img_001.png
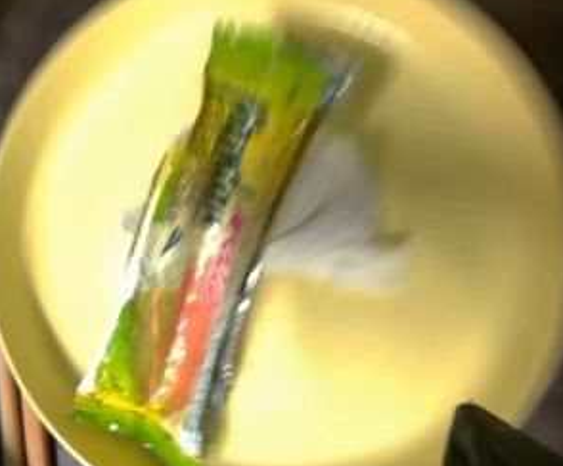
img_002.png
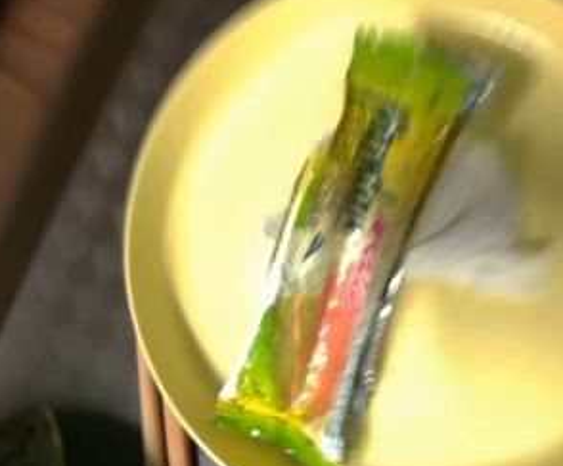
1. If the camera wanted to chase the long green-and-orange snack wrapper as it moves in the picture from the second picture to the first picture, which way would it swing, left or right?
left
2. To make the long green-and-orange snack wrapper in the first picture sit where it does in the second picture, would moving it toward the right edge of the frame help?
yes
